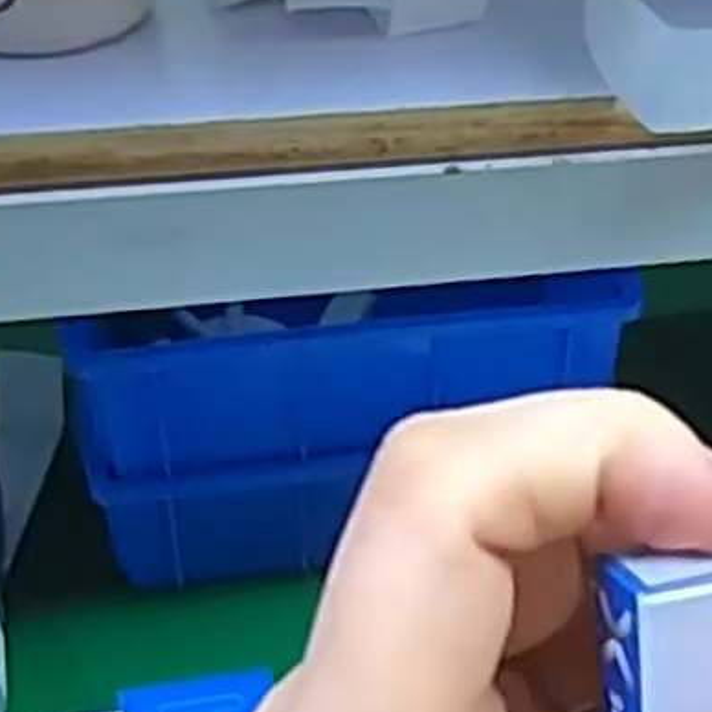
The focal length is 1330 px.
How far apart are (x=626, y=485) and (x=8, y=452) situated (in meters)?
0.480

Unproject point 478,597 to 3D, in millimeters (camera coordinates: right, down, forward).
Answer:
(13, 25, 139)

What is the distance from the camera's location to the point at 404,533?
13.7 centimetres

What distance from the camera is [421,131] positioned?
347mm

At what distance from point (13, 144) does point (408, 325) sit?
17.0cm

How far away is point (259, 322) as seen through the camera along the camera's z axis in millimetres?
530

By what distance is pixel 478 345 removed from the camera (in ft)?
1.537

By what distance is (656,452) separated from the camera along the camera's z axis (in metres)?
0.140

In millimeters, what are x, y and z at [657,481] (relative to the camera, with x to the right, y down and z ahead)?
(32, 13, 140)

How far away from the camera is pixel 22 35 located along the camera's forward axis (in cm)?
35.6

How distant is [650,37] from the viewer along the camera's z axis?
0.330 m

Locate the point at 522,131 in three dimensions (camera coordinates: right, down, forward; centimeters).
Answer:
(4.4, -6.0, 35.0)

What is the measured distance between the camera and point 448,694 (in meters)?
0.140

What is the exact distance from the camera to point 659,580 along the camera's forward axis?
5.53 inches

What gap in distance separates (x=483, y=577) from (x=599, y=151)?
0.785 ft

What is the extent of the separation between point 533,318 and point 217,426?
116 mm
